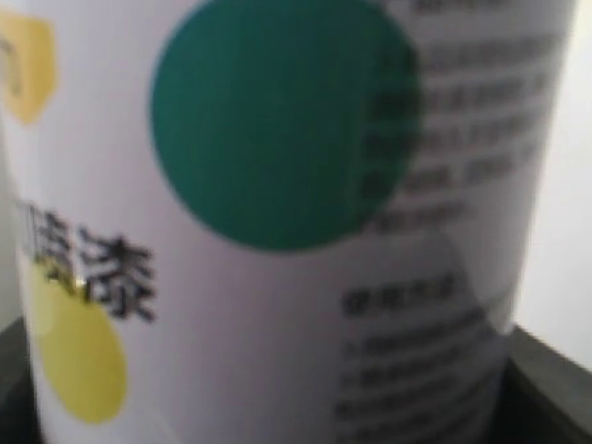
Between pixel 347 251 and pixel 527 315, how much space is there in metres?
0.171

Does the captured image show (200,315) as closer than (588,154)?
Yes

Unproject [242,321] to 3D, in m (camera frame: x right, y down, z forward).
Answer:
(-0.005, 0.010, 0.063)

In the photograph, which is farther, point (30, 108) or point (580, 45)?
point (580, 45)

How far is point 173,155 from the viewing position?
57mm

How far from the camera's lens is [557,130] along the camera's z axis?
21.1cm

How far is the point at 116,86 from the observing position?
56 millimetres

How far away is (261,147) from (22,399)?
0.049 metres

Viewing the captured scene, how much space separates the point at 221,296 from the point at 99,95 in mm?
22

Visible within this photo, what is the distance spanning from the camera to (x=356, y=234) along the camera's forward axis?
62 millimetres

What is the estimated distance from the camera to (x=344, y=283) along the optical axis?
0.209ft

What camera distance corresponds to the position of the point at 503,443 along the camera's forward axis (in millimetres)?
90

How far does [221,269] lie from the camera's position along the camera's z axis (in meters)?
0.061

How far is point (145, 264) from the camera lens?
0.062 m

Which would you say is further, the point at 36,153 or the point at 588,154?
the point at 588,154

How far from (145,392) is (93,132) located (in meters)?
0.028

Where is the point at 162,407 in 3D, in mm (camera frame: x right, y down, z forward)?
(-14, 19, 68)

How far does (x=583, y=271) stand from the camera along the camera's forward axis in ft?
0.661

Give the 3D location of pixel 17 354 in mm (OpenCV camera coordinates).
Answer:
(-39, 18, 89)

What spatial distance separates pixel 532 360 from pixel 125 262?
5.8 cm
